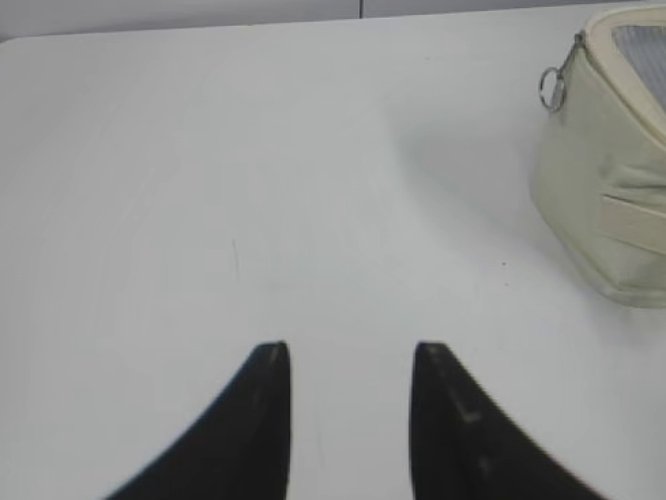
lens-to-spot at x=495, y=386 distance - 0.421 metres
farther object (the spot at x=384, y=74 | the bag at pixel x=642, y=187) - the spot at x=384, y=74
direct distance the bag at pixel x=642, y=187–the spot at x=83, y=105 - 0.494 metres
the spot at x=83, y=105 distance from lens - 0.633 metres
sensor-to-spot at x=608, y=495 distance - 0.376 metres
distance camera to the spot at x=410, y=323 - 0.453 metres
